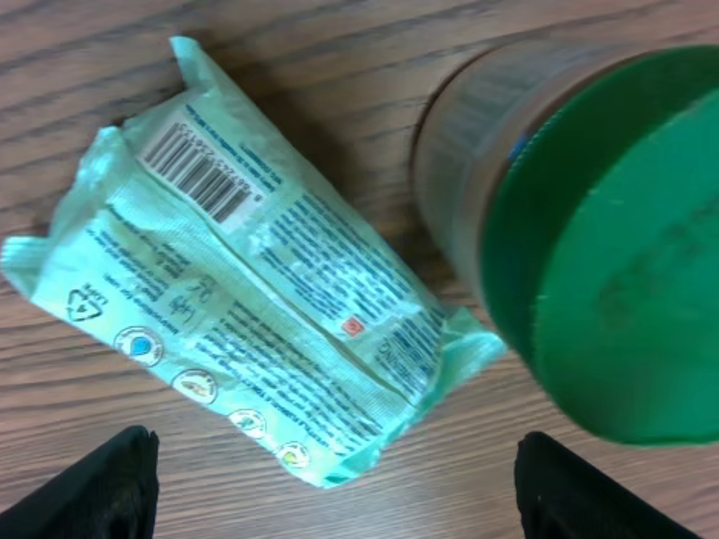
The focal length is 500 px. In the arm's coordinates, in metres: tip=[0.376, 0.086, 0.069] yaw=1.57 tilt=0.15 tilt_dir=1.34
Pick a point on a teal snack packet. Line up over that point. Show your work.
Teal snack packet: pixel (241, 291)
Spot straight below the gripper: (325, 327)
Gap right in the picture ≈ -0.021 m
Gap up in the picture ≈ 0.011 m
Picture right, in the arm's axes = (cos(yaw), sin(yaw)) = (cos(1.57), sin(1.57)) = (0.001, 1.000)
Picture up, in the arm's axes = (-sin(yaw), cos(yaw)) = (-1.000, 0.001)
Move = gap right · picture right + gap up · picture up = -0.021 · (0.001, 1.000) + 0.011 · (-1.000, 0.001) = (-0.011, -0.021) m
Target = tip + move = (0.376, 0.086) + (-0.011, -0.021) = (0.365, 0.065) m
Distance to move = √((-0.011)² + (-0.021)²) = 0.024 m
Lined up to begin with (within 0.02 m)? 0.024 ≥ 0.02, so no
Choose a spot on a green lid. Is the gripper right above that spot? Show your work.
Green lid: pixel (663, 245)
Spot straight below the gripper: (325, 327)
Gap right in the picture ≈ 0.044 m
Gap up in the picture ≈ 0.045 m
Picture right, in the arm's axes = (cos(yaw), sin(yaw)) = (cos(1.57), sin(1.57)) = (0.001, 1.000)
Picture up, in the arm's axes = (-sin(yaw), cos(yaw)) = (-1.000, 0.001)
Move = gap right · picture right + gap up · picture up = 0.044 · (0.001, 1.000) + 0.045 · (-1.000, 0.001) = (-0.045, 0.044) m
Target = tip + move = (0.376, 0.086) + (-0.045, 0.044) = (0.331, 0.130) m
Distance to move = √((-0.045)² + 0.044²) = 0.063 m
Lined up (within 0.02 m)? 0.063 ≥ 0.02, so no
